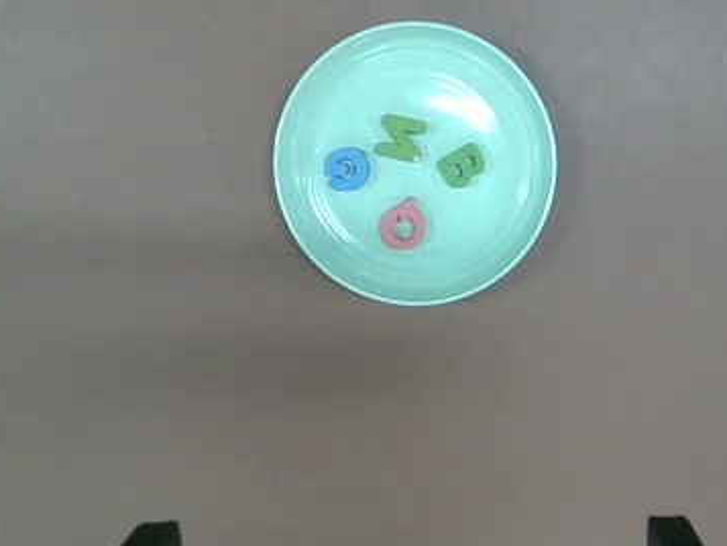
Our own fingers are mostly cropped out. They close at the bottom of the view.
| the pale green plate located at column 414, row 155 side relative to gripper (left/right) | left |
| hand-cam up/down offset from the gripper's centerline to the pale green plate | 8 cm up |
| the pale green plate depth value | 57 cm |
